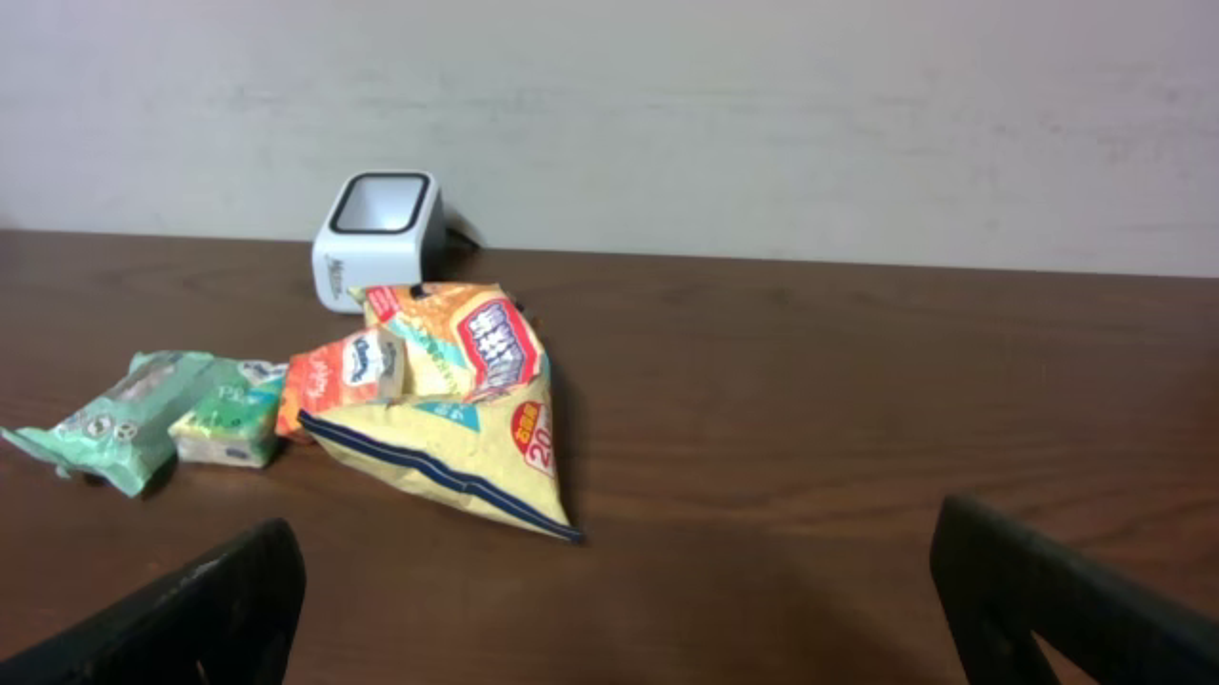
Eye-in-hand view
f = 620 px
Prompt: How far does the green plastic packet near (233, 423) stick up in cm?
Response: 3.2

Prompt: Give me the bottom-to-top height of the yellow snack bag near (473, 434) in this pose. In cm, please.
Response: 7.4

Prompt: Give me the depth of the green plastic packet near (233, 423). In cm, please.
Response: 34.0

